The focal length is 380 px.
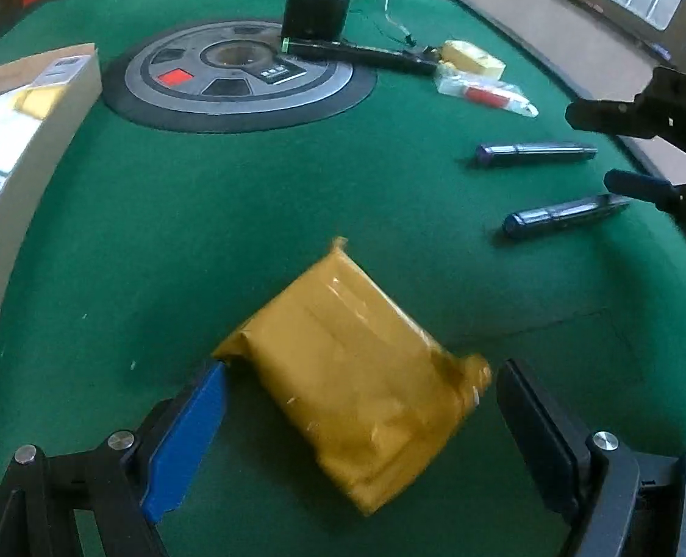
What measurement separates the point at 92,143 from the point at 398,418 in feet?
0.736

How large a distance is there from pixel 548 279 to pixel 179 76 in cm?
28.5

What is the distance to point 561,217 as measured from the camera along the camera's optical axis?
199 millimetres

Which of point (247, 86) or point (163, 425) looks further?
point (247, 86)

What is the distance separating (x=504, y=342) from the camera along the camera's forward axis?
0.513ft

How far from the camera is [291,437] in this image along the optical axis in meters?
0.121

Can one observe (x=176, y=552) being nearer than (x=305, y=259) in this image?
Yes

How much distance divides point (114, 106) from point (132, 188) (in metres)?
0.092

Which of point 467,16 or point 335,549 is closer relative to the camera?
point 335,549

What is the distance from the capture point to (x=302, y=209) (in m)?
0.180

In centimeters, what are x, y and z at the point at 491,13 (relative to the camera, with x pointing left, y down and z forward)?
(-63.4, -114.6, 122.7)

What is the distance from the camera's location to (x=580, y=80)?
94.8 centimetres

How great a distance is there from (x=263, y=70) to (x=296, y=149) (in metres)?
0.104

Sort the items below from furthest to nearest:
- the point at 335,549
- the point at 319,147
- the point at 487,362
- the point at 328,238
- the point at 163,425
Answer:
1. the point at 319,147
2. the point at 328,238
3. the point at 487,362
4. the point at 335,549
5. the point at 163,425

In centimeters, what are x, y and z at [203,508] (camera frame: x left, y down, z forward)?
(4.7, 7.7, 10.2)

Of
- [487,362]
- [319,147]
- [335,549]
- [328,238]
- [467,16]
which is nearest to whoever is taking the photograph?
[335,549]

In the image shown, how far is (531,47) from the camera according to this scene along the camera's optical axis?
0.458 metres

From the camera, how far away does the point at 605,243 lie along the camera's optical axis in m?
0.213

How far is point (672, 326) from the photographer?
0.183 metres

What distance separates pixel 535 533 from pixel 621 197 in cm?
24.9

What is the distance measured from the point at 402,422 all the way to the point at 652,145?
3.813 ft

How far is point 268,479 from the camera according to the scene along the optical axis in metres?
0.112

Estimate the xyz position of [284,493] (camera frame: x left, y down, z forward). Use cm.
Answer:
(2.0, 7.2, 11.0)
